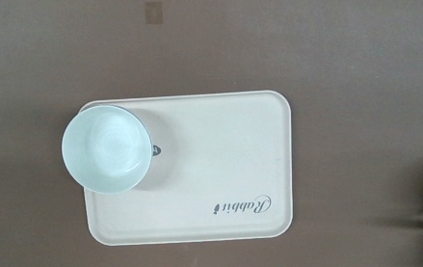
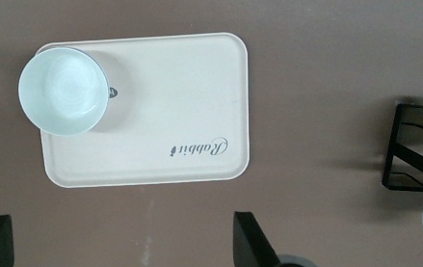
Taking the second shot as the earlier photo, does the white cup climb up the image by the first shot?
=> No
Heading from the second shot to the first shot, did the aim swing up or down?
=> Up
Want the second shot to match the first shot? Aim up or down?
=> Up
